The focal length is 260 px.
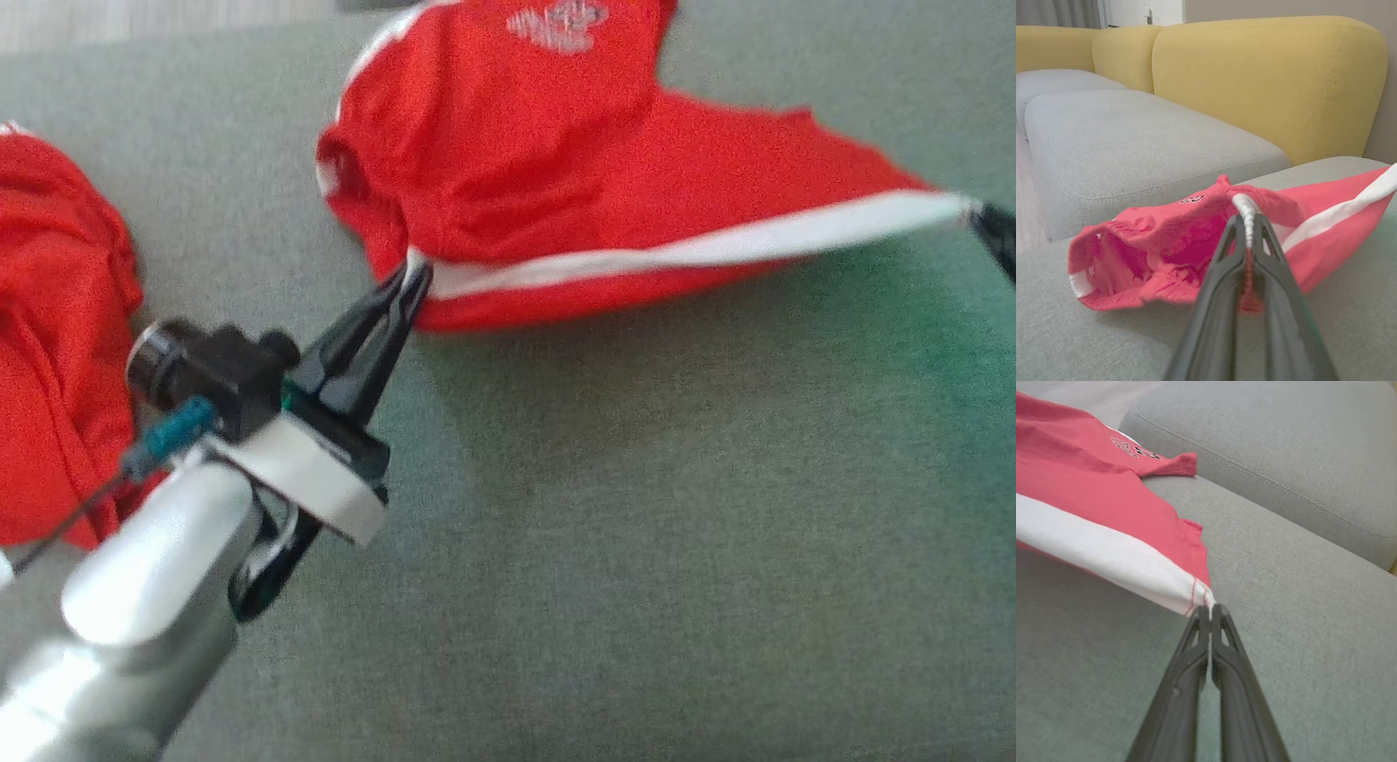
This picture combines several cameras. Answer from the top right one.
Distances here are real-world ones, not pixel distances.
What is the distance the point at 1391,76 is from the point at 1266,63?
39.8 cm

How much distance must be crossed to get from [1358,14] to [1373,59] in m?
0.254

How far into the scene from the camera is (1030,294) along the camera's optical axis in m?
0.234

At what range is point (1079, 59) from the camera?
230.0 centimetres

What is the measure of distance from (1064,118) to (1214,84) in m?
0.515

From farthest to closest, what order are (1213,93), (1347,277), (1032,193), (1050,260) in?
(1032,193) > (1213,93) > (1050,260) > (1347,277)

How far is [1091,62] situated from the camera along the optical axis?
2343 millimetres

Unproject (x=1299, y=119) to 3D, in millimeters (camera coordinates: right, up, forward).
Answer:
(260, 199, 703)

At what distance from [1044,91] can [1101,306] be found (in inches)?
57.49

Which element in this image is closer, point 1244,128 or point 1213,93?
point 1244,128

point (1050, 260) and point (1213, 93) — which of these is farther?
point (1213, 93)

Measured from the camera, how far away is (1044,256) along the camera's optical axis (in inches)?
11.25

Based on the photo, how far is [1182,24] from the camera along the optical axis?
1.253m

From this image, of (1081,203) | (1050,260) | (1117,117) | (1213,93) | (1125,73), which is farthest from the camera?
(1125,73)

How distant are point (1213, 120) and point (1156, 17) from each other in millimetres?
1487

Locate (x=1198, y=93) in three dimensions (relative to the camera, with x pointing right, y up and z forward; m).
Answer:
(-0.030, 0.405, 1.118)

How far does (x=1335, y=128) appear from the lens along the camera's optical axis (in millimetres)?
682

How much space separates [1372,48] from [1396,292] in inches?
27.65

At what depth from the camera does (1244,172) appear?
0.614m

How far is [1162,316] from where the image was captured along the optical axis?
0.655 ft

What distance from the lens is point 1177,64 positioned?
1.230 meters

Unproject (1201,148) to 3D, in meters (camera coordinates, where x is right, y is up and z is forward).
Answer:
(-0.008, 0.097, 0.622)

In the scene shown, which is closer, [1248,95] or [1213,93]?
[1248,95]
